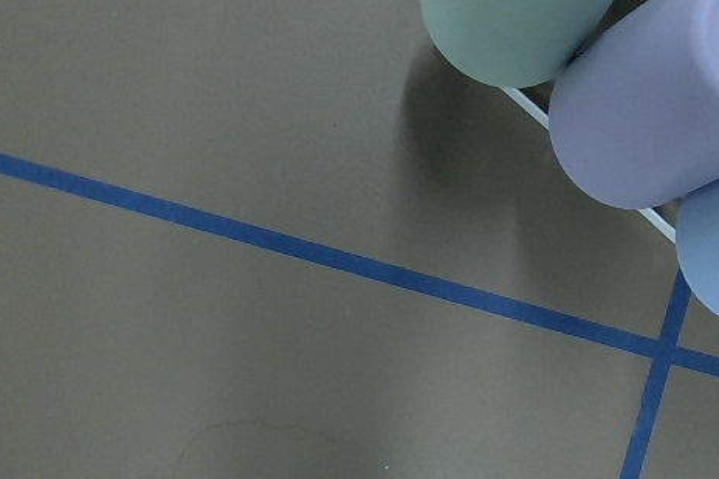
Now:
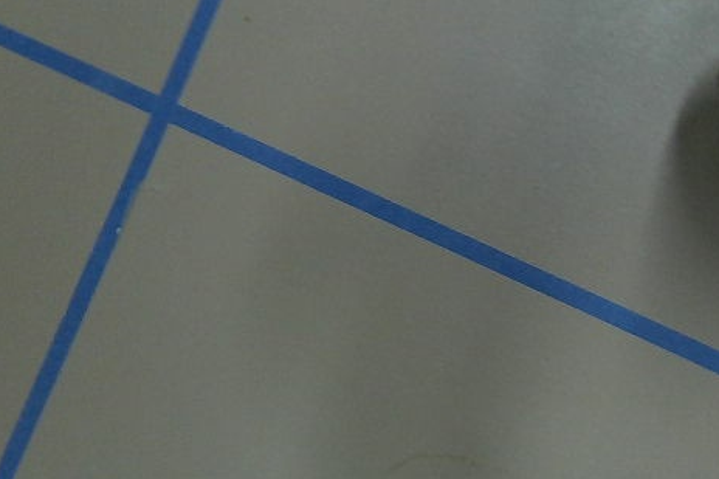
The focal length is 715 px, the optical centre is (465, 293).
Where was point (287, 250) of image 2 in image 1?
[66, 257]
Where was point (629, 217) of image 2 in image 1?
[375, 182]
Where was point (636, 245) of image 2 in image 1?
[384, 206]
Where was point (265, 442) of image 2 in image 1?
[72, 439]
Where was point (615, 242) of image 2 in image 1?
[366, 206]
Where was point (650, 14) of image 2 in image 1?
[365, 2]
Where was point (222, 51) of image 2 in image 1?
out of view
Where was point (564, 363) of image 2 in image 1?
[338, 320]
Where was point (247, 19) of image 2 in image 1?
out of view
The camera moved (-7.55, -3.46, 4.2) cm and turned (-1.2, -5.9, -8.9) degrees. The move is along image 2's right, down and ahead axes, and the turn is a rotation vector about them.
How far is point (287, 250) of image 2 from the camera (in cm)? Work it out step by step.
Same point in image 1: (66, 257)
Lens distortion: small
Without the rotation = (66, 257) rotated by (1.2, 5.9, 8.9) degrees = (167, 191)
Shift in x = 167 - 287 = -120 px
Pixels from centre = 167 - 465 = -298 px
Depth = (focal length * move right - pixels from centre * move ahead) / shift = (715 * (-7.55) - (-298) * 4.2) / (-120) = (-5398.25 - (-1251.6)) / (-120) = -4146.65 / (-120) = 34.6 cm
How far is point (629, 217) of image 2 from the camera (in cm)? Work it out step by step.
Same point in image 1: (375, 182)
Lens distortion: small
Without the rotation = (375, 182) rotated by (1.2, 5.9, 8.9) degrees = (468, 161)
Shift in x = 468 - 629 = -161 px
Pixels from centre = 468 - 465 = 3 px
Depth = (focal length * move right - pixels from centre * move ahead) / shift = (715 * (-7.55) - 3 * 4.2) / (-161) = (-5398.25 - 12.6) / (-161) = -5410.85 / (-161) = 33.6 cm
